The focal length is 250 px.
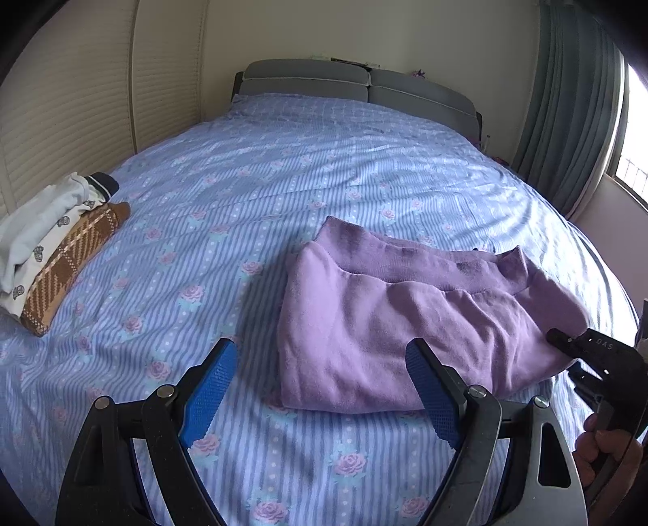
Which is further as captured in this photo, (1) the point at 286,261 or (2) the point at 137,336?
(1) the point at 286,261

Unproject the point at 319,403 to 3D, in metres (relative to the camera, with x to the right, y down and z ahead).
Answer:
(0.000, 0.085, 0.150)

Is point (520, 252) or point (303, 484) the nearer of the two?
point (303, 484)

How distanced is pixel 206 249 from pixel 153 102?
5.258 feet

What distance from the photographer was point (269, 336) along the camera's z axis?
199 millimetres

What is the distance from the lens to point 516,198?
59.2 cm

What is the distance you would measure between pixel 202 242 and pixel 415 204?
315mm

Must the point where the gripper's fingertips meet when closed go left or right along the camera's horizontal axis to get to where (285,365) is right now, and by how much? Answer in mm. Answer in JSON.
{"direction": "left", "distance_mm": 24}

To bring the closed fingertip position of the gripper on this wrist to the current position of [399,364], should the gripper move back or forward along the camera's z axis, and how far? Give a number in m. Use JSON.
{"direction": "forward", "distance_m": 0.043}

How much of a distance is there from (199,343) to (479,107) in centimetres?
245.1

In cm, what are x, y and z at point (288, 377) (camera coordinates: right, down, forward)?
(-2.1, 6.9, 15.7)

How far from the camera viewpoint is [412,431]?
0.153 meters

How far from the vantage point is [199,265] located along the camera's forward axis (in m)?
0.241

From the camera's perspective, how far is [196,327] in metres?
0.194

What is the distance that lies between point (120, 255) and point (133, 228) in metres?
0.058

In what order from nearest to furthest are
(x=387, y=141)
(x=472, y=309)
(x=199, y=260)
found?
(x=472, y=309) → (x=199, y=260) → (x=387, y=141)

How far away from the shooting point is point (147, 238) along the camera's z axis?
10.38 inches

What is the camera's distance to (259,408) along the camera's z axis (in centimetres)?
15.5

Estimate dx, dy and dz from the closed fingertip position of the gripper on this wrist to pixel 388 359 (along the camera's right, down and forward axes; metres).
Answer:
(0.052, 0.029, 0.046)

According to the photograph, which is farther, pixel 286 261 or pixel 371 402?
pixel 286 261

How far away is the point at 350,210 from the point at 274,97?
1.334 m

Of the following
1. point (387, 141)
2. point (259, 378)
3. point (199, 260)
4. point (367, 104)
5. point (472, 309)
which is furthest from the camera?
point (367, 104)

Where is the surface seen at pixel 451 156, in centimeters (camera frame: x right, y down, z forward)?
(51.4, -46.5, 79.9)

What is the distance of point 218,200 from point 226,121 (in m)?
0.832

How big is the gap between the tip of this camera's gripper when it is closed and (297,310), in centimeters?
5.8

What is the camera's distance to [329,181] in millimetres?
407

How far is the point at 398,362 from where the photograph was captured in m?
0.174
